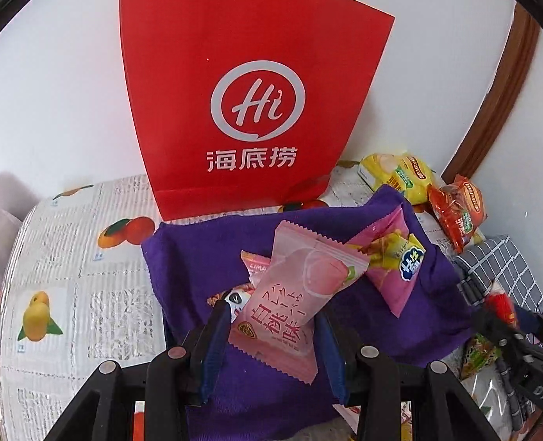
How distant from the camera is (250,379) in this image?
173mm

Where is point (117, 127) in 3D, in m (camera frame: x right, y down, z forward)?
(-0.217, -0.138, 0.273)

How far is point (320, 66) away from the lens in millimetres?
178

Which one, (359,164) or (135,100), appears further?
(359,164)

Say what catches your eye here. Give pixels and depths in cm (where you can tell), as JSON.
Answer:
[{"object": "desk", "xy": [61, 247]}, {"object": "plain white wall", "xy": [61, 91]}, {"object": "tabletop", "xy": [80, 247], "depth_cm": 23.9}]

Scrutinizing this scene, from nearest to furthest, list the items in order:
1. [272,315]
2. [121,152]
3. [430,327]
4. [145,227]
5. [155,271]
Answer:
1. [272,315]
2. [155,271]
3. [430,327]
4. [145,227]
5. [121,152]

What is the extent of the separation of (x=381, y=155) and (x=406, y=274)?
0.232 m

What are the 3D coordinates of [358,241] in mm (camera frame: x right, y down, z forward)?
(102, 23, 267)

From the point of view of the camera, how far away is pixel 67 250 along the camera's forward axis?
0.762 feet

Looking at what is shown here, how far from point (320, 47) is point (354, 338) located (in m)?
0.209

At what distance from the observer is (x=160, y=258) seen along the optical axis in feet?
0.692

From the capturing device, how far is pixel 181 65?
14.9 centimetres

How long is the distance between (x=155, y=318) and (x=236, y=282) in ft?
0.302

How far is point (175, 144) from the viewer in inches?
8.21

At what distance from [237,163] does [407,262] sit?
207 mm

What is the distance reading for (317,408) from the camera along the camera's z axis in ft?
0.484

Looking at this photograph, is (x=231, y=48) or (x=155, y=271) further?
(x=155, y=271)

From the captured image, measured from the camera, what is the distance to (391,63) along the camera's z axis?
29.4cm
